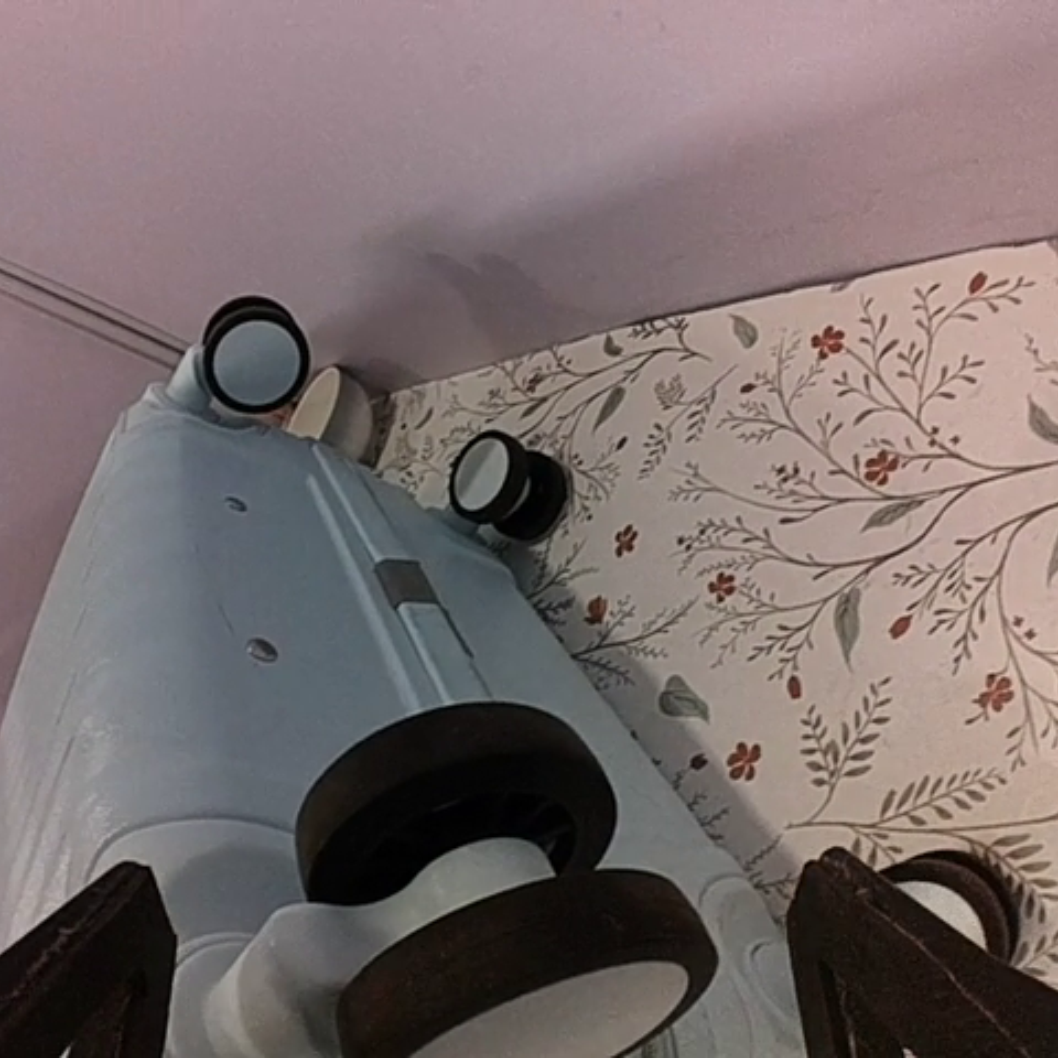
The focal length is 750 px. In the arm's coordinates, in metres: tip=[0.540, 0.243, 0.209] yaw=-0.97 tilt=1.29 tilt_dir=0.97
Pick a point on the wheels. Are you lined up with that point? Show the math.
Wheels: pixel (468, 816)
Spot straight below the gripper: (956, 908)
Error right in the picture ~ -0.007 m
Error up in the picture ~ 0.017 m
Picture right, in the arm's axes = (cos(yaw), sin(yaw)) = (cos(-0.97), sin(-0.97)) = (0.565, -0.825)
Picture up, in the arm's axes = (-sin(yaw), cos(yaw)) = (0.825, 0.565)
Move = error right * picture right + error up * picture up = -0.007 * (0.565, -0.825) + 0.017 * (0.825, 0.565) = (0.010, 0.015) m
New position = tip + move = (0.540, 0.243) + (0.010, 0.015) = (0.550, 0.258) m
Length of the move = sqrt(0.010**2 + 0.015**2) = 0.018 m
Lined up (within 0.02 m)? 0.018 < 0.02, so yes
